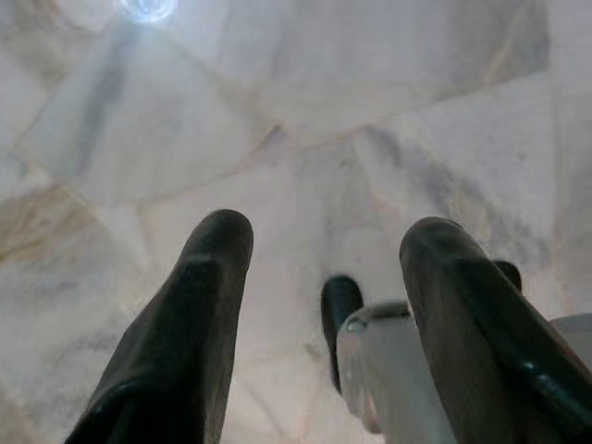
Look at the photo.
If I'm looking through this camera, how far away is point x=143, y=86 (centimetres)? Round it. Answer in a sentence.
Along the camera's viewing axis, point x=143, y=86 is 63cm out.
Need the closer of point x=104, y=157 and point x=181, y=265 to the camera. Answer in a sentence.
Of point x=104, y=157 and point x=181, y=265, the shallower in depth is point x=181, y=265.
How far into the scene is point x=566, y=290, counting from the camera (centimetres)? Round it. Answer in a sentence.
Measured from the camera, point x=566, y=290 is 63cm away.
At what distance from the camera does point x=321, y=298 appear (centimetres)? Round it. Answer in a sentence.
The distance between the lens and point x=321, y=298 is 63cm.
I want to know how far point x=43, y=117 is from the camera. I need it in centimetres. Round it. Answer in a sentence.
The camera is separated from point x=43, y=117 by 64cm.
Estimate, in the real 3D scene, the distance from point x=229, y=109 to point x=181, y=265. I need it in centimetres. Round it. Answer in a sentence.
The segment joining point x=229, y=109 and point x=181, y=265 has a length of 59cm.
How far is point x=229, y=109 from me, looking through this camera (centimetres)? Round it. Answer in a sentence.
The camera is separated from point x=229, y=109 by 63cm.
